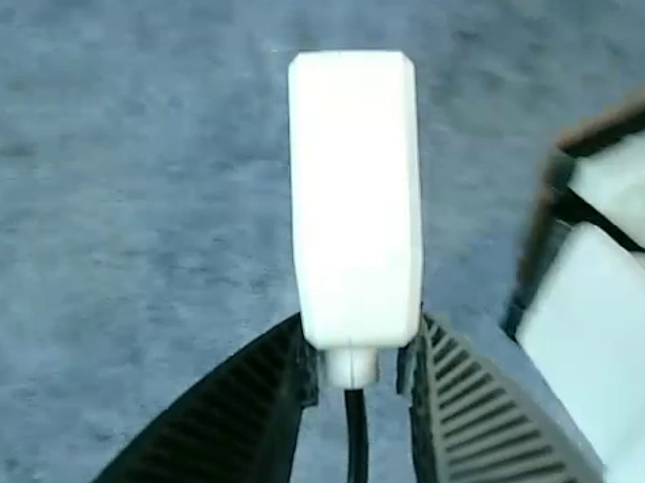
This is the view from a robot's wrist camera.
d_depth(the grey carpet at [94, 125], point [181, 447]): 5.0 cm.
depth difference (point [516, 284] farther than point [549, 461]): 11.2 cm.
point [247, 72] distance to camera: 14.4 cm.
